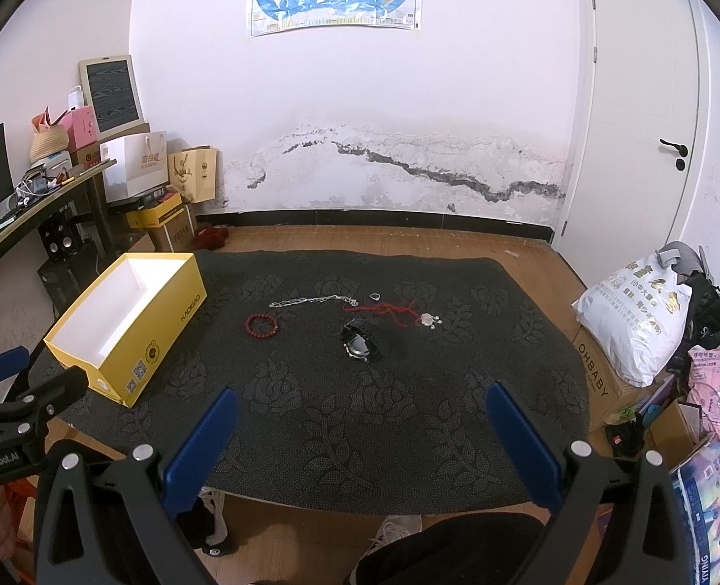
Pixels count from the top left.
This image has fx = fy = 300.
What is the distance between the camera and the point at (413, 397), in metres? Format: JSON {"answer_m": 0.417}
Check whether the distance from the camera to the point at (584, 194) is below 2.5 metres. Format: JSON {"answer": true}
